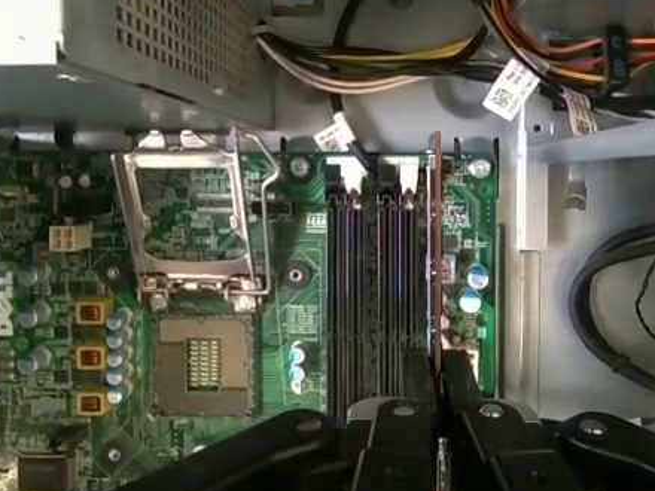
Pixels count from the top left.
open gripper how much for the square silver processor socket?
41 millimetres
